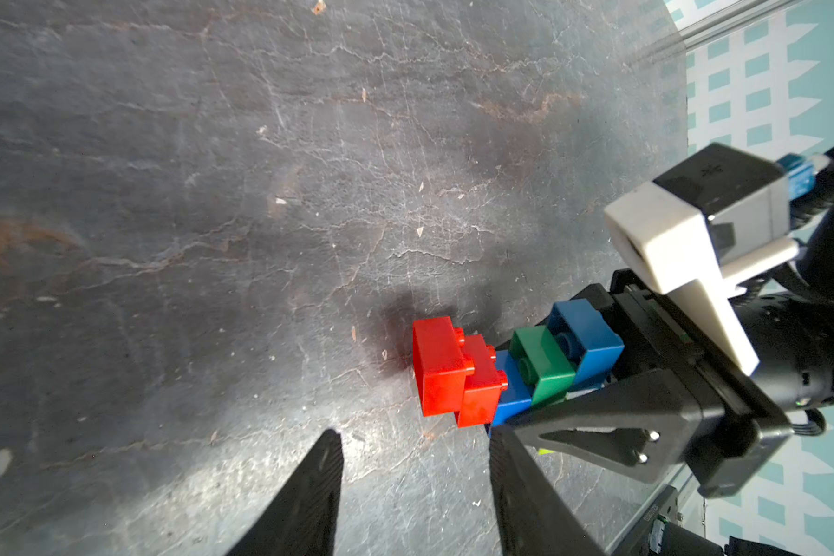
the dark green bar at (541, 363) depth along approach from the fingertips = 6.1 cm
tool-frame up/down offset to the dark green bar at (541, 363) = 2.4 cm down
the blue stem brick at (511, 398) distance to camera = 16.0 cm
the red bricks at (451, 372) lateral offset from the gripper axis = 1.7 cm right
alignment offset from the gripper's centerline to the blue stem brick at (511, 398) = 5.1 cm right, 3.9 cm down
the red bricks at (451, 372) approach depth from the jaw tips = 4.2 cm
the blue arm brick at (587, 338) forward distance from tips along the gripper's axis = 6.4 cm
